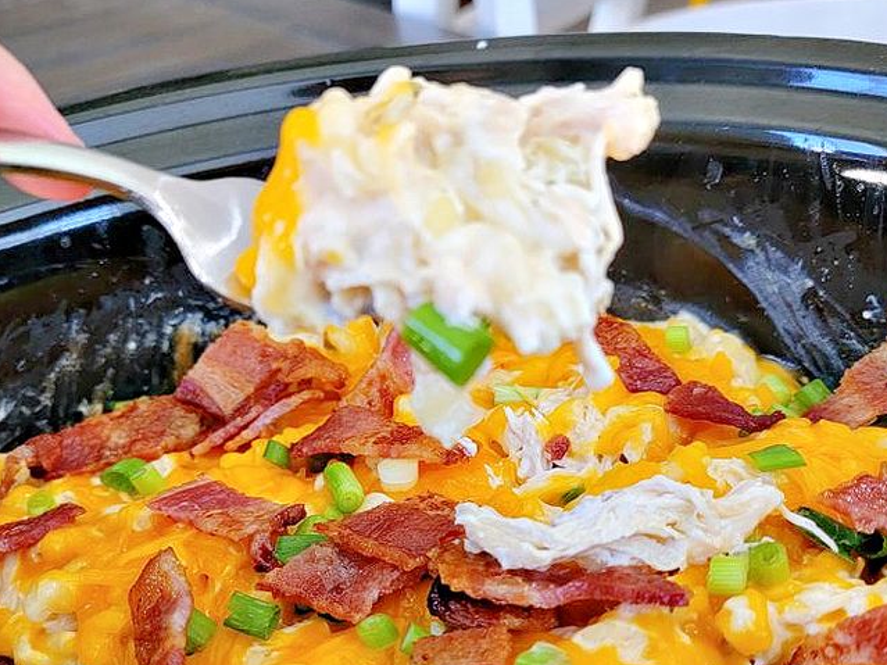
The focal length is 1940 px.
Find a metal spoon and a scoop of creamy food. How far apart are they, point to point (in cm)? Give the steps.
Metal spoon: at (158, 193), depth ≈ 36.5 cm
Scoop of creamy food: at (450, 208), depth ≈ 32.3 cm
Gap across the image ≈ 5.5 cm
Depth gap = 36.5 - 32.3 = 4.2 cm
Distance = √(gap across the image² + depth gap²) = √(5.5² + 4.2²) = 6.9 cm
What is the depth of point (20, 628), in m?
0.406
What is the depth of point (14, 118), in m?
0.378
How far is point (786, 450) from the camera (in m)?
0.402
